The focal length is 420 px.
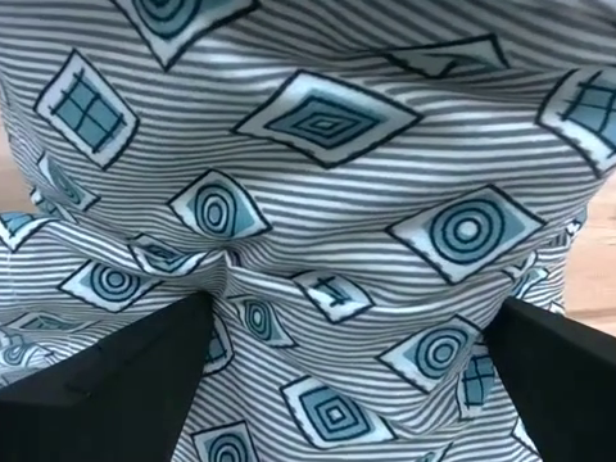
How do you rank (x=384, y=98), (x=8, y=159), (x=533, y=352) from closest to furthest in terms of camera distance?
(x=384, y=98) → (x=533, y=352) → (x=8, y=159)

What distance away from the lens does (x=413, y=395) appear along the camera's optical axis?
88mm

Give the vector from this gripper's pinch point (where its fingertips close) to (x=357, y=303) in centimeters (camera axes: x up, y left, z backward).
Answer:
(0.7, 0.2, 3.2)

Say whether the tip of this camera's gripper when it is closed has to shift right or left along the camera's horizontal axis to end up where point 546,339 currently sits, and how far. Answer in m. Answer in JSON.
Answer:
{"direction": "right", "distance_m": 0.036}

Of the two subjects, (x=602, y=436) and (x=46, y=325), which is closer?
(x=602, y=436)

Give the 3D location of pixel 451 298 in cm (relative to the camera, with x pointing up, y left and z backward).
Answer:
(-1.2, -2.7, -7.7)

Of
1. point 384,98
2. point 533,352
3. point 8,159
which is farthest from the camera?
point 8,159

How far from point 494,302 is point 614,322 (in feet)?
0.39

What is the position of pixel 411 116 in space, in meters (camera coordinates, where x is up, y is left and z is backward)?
(0.017, -0.016, -0.062)

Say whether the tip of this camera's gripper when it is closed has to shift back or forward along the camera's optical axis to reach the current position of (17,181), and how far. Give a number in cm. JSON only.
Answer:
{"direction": "forward", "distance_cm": 3.6}

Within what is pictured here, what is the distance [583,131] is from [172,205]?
73 mm

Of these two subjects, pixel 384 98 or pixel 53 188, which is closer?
pixel 384 98

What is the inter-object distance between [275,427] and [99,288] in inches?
2.11

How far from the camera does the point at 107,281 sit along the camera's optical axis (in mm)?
97

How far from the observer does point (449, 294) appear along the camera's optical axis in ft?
0.25

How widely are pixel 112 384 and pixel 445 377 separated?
66mm

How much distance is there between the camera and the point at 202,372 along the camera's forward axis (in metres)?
0.10

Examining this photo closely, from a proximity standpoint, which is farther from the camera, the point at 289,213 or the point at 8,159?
the point at 8,159

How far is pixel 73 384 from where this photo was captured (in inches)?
2.36

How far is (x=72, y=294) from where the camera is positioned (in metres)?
0.10

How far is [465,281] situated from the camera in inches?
2.93

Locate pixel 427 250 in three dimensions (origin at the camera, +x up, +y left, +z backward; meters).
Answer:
(-0.003, -0.021, -0.071)

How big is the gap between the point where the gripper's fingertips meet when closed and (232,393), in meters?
0.04

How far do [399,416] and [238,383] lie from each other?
0.04 metres

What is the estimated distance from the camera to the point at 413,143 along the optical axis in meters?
0.06

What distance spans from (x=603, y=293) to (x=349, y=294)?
13.4 centimetres

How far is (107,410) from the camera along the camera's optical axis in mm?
62
